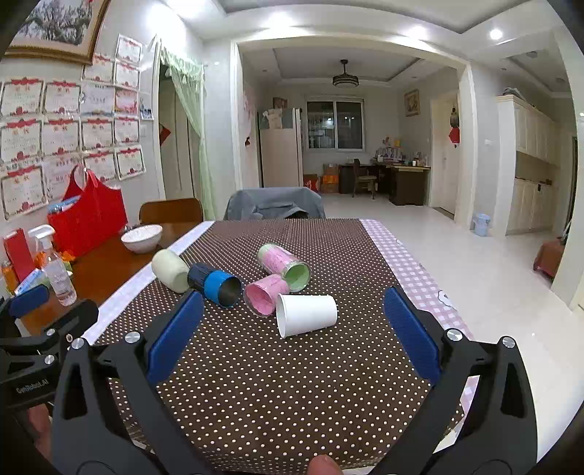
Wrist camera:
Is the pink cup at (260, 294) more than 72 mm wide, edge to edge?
No.
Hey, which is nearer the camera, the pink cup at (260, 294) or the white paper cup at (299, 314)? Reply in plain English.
The white paper cup is nearer the lens.
